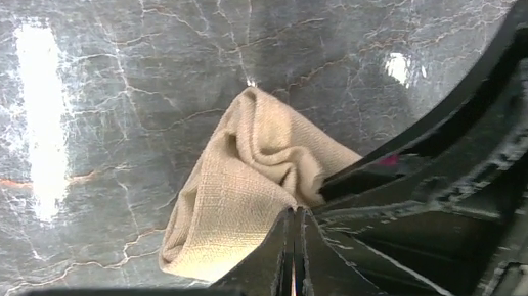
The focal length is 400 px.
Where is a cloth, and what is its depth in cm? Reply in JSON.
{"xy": [265, 162], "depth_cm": 15.1}
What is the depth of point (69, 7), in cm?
13.9
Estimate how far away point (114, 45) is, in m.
0.148
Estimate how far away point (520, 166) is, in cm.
9.7
